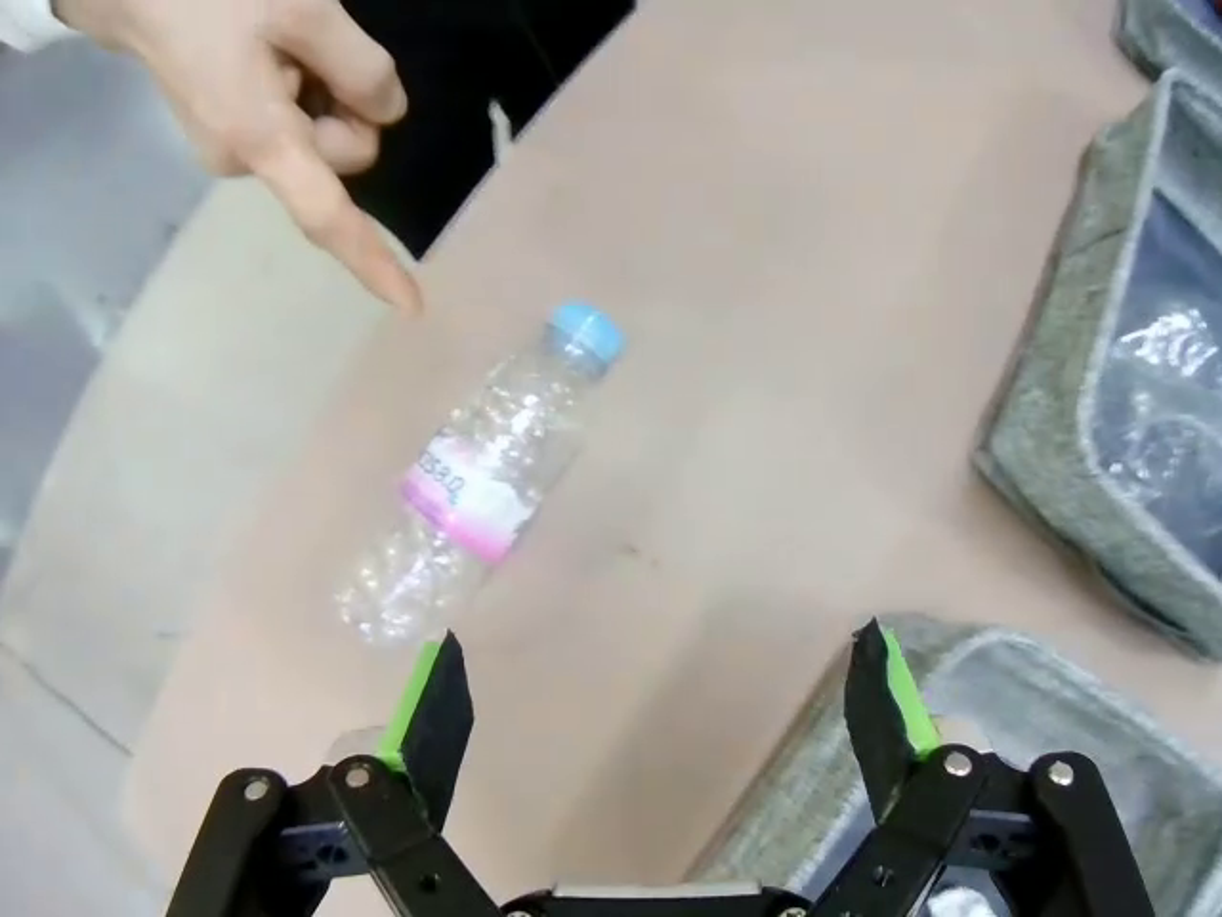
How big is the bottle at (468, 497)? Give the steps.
Real span ≈ 17.0 cm
Edge pixels: (368, 638), (600, 313)
Span in the image = sqrt((600 - 368)^2 + (638 - 313)^2) = 399 px
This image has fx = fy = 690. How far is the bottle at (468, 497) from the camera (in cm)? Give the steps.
Depth = focal length * real span / span in the image = 690 * 17.0 / 399 = 29.4 cm
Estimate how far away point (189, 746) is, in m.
0.31
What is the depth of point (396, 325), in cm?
33.6
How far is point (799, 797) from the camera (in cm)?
25.0
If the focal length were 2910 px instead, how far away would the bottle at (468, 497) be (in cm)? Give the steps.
Depth = focal length * real span / span in the image = 2910 * 17.0 / 399 = 124.0 cm
